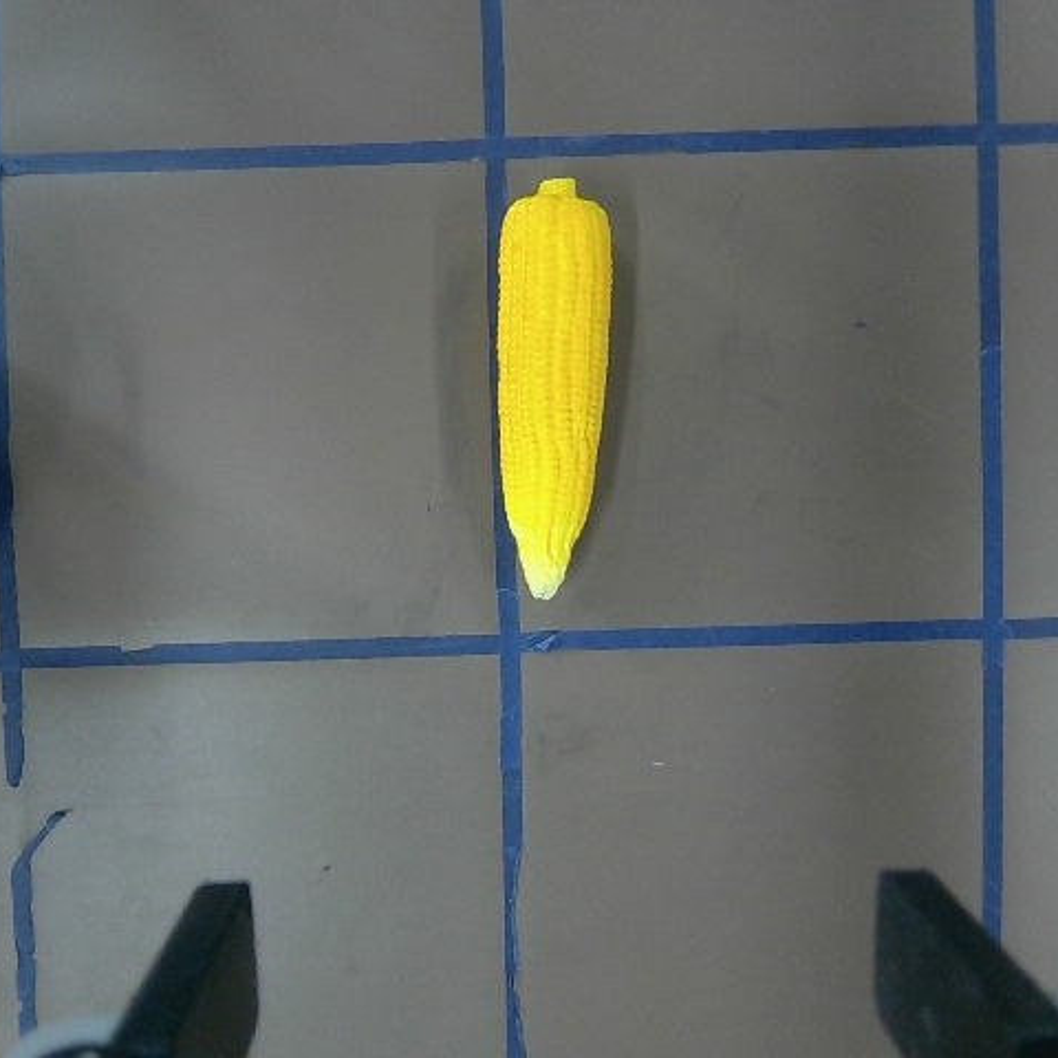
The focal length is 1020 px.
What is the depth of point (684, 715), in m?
0.502
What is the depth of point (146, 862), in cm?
50.6
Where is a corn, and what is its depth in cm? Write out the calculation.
Pixel: (554, 252)
Endpoints: (555, 179), (555, 594)
Span in pixels = 594 - 179 = 415 px
True span ≈ 18.5 cm
Depth = focal length * true span / span in pixels = 1020 * 18.5 / 415 = 45.5 cm
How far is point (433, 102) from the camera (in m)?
0.486
